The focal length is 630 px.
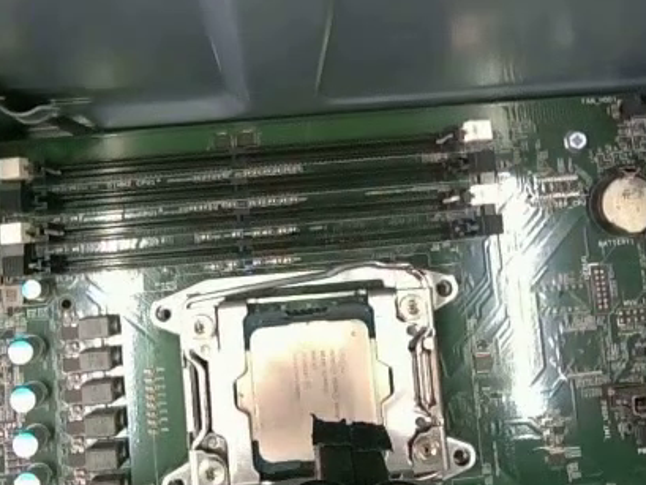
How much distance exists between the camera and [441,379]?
0.215 m

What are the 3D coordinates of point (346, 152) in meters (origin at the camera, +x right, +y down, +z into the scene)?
(0.008, -0.031, 0.217)

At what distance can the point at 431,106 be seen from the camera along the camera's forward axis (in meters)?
0.219

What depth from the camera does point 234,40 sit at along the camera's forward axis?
0.490 ft

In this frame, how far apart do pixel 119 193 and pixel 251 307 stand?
5.9 centimetres

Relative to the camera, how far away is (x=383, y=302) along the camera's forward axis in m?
0.210

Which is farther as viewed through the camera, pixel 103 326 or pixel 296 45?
pixel 103 326

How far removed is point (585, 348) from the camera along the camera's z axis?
0.221 metres

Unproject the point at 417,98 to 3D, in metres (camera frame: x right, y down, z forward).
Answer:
(0.033, -0.050, 0.214)

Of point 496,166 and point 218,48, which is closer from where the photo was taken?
point 218,48

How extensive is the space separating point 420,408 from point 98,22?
152 mm

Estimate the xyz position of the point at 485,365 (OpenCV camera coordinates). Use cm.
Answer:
(5.6, 4.2, 21.8)

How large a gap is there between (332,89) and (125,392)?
0.398 ft

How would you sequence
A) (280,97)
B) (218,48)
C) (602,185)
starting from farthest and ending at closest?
(602,185)
(280,97)
(218,48)

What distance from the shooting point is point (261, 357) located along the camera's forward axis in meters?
0.206

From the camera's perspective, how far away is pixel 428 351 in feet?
0.694

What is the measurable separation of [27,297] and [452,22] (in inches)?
6.09

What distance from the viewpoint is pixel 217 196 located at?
0.213 metres

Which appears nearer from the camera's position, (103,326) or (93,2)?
(93,2)

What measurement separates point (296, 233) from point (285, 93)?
0.047m

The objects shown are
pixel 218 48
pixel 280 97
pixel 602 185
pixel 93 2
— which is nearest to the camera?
pixel 93 2

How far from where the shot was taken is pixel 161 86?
0.185 meters

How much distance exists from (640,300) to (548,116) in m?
0.073
